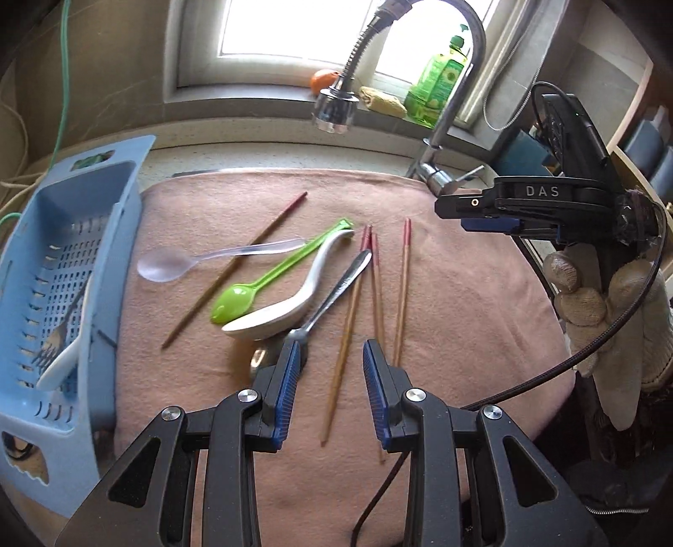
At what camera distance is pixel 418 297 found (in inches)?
9.70

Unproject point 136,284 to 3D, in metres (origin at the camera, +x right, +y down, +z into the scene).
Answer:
(-0.168, 0.004, 0.177)

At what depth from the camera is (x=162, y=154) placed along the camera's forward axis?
0.338 metres

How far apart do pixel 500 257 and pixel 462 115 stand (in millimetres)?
564

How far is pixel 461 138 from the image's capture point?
52.9 centimetres

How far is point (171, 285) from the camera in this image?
0.187 meters

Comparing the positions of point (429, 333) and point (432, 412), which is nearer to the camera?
point (432, 412)

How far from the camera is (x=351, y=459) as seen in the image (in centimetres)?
15.1

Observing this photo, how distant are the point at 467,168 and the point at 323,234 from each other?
1.888 ft

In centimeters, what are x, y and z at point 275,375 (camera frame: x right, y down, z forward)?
(-2.1, 3.5, 9.0)

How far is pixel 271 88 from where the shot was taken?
39.2 centimetres

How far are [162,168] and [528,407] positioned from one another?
0.598 meters

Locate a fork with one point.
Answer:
(55, 341)

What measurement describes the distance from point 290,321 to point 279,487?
121mm

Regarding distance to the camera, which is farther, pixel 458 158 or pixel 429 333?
pixel 458 158

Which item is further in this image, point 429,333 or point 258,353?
point 429,333

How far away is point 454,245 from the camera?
1.030ft

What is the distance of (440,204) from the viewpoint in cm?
18.4
